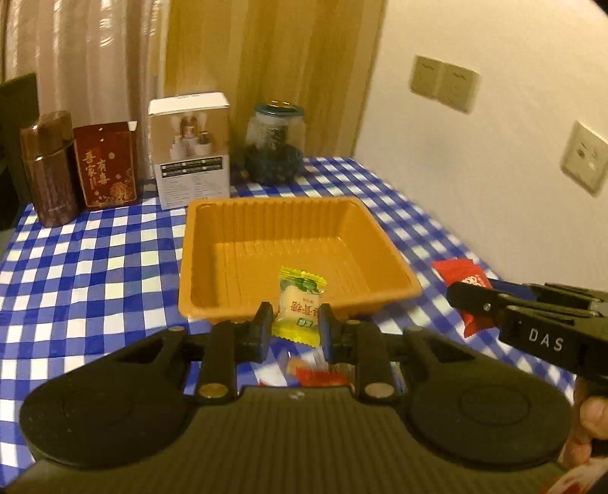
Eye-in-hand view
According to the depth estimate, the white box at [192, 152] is 44.1cm from the camera.
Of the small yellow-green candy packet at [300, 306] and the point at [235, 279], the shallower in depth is the small yellow-green candy packet at [300, 306].
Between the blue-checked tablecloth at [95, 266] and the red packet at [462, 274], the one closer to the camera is the red packet.
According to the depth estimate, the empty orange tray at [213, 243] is 42.3cm from the camera.
